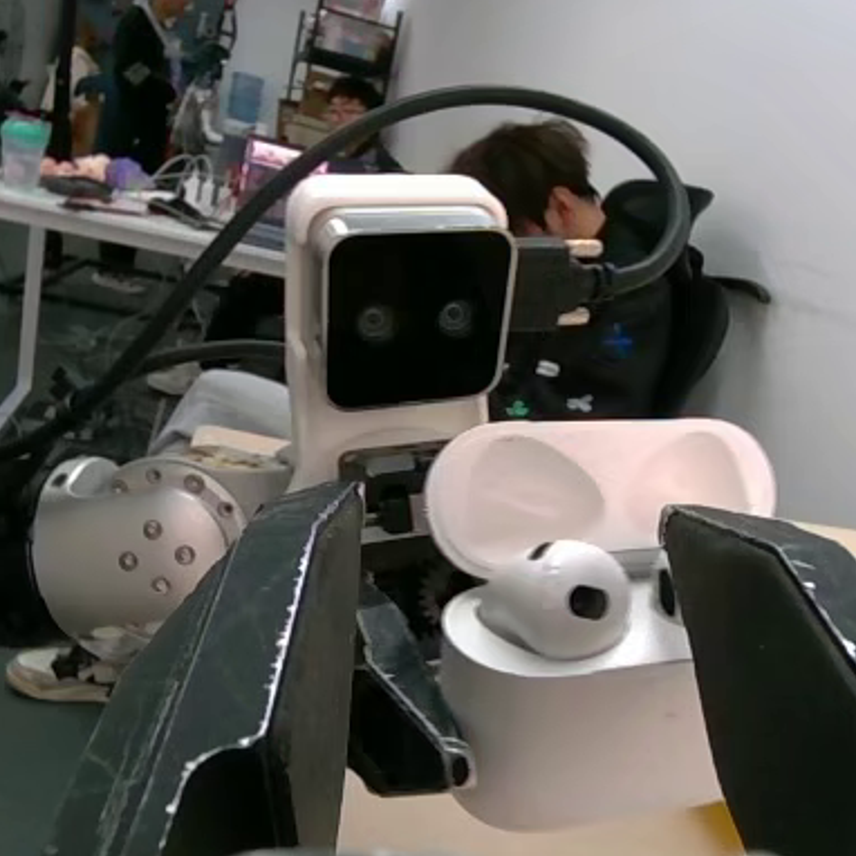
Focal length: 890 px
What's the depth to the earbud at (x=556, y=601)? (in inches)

4.2 in.

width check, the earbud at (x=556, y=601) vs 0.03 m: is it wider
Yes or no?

No.

